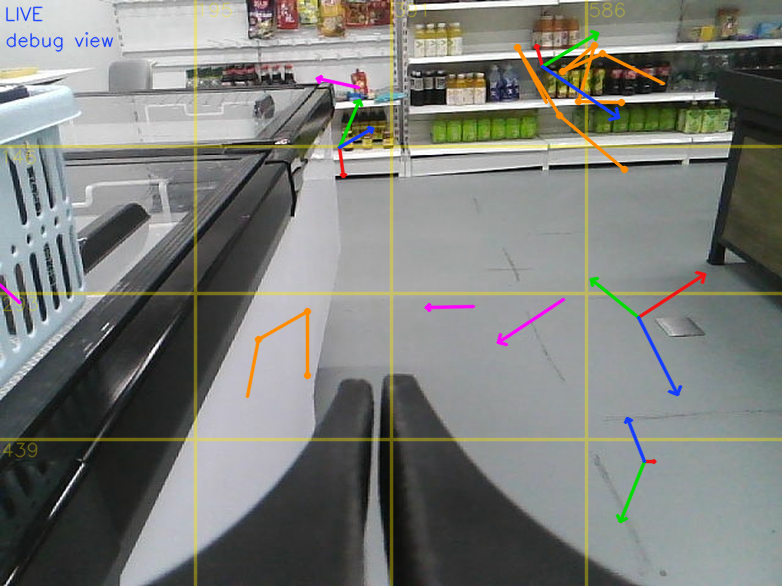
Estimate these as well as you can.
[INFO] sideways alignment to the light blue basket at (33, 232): 201 mm to the left.
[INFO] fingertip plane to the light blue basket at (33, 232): 248 mm.
